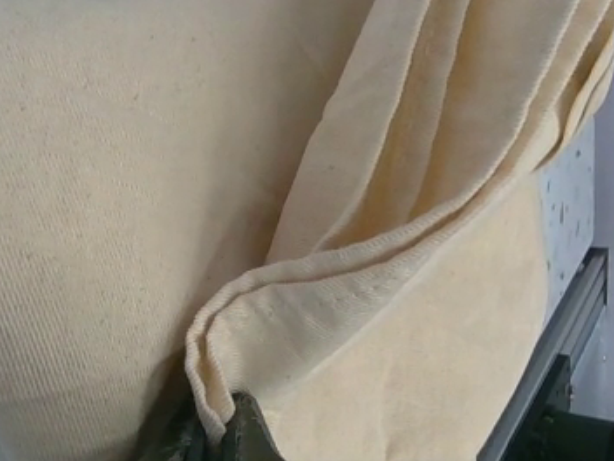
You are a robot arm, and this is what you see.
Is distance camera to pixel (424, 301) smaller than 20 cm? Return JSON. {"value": false}
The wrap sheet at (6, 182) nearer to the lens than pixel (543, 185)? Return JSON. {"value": true}
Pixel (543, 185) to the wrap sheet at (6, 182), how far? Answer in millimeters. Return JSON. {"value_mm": 536}
